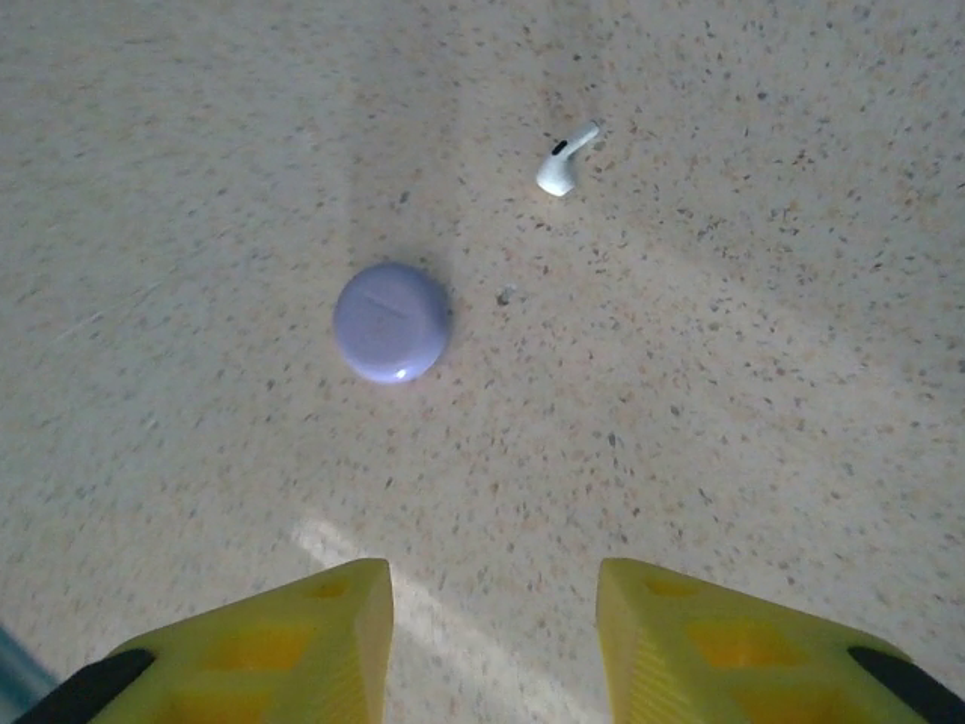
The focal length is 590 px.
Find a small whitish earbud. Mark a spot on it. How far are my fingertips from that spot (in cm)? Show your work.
Where the fingertips would meet: at (493, 587), depth: about 9.3 cm
Small whitish earbud: at (554, 177), depth: about 23.1 cm
Forward = object depth - fingertip depth = 23.1 - 9.3 = 13.8 cm
Right of the fingertips: about 2.6 cm
Down from the fingertips: about -11.0 cm
Straight-line distance = sqrt(forward^2 + right^2 + down^2) = sqrt(13.8^2 + 2.6^2 + (-11.0)^2) = 17.8 cm
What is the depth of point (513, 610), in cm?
24.1
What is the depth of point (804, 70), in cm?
22.0
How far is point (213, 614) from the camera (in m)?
0.071
